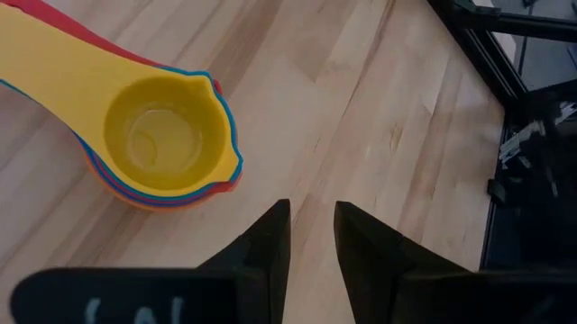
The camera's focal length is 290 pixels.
[request] Do you need to move left to be aligned with the stacked cups at (167, 139)?
[reply] yep
[request] how far is the stacked cups at (167, 139) in front of gripper along the direction its pointing
Give it in centimetres. Round it. Say it as you would aloud.
[reply] seven centimetres
